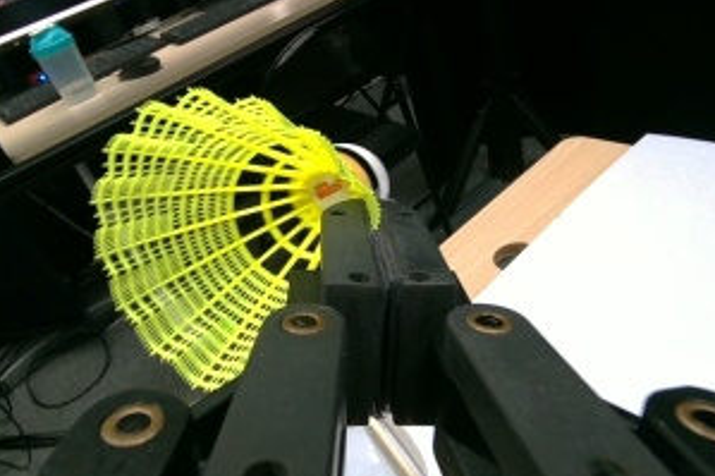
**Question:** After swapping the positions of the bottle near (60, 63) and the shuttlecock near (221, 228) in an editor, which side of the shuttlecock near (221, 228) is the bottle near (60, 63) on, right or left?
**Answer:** Right.

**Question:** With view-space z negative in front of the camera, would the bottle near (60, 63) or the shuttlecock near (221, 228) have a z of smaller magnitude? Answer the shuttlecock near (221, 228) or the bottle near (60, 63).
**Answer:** The shuttlecock.

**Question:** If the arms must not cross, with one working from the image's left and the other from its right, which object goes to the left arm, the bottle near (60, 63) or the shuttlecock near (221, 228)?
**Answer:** The bottle.

